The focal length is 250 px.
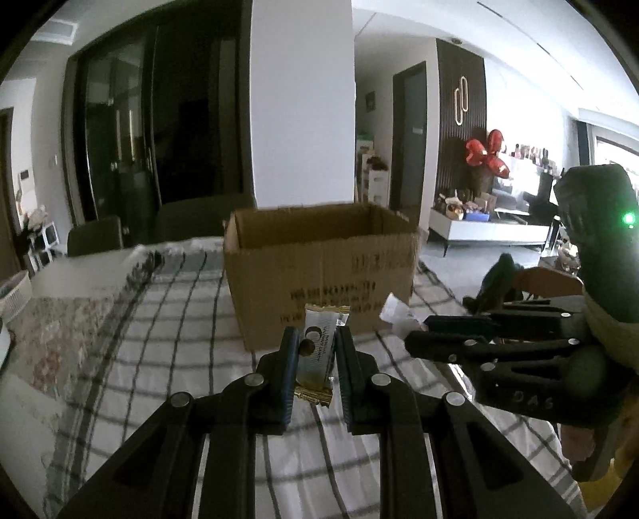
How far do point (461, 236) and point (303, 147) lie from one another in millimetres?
1705

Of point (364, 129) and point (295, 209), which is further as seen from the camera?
point (364, 129)

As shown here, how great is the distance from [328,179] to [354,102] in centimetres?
49.4

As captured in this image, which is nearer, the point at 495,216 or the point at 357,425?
the point at 357,425

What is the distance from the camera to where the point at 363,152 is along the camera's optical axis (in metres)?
3.57

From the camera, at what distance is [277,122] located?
1156 mm

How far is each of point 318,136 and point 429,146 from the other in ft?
5.23

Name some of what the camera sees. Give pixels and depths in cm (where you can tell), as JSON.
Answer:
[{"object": "patterned mat", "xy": [56, 339]}, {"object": "open cardboard box", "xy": [320, 276], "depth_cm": 26.5}]

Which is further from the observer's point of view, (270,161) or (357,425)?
(270,161)

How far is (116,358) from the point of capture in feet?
0.88

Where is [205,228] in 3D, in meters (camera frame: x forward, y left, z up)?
(0.708, 0.350, 0.134)

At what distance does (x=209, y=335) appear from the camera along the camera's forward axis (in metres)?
0.33

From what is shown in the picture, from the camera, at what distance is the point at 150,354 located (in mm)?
285

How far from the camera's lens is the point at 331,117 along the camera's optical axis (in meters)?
1.18

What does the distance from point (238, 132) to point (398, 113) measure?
101.10 inches

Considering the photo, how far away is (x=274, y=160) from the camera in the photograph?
1261 millimetres

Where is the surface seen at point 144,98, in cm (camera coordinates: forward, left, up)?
(98.1, 110.5, 111.7)

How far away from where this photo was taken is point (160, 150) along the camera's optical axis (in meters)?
1.22
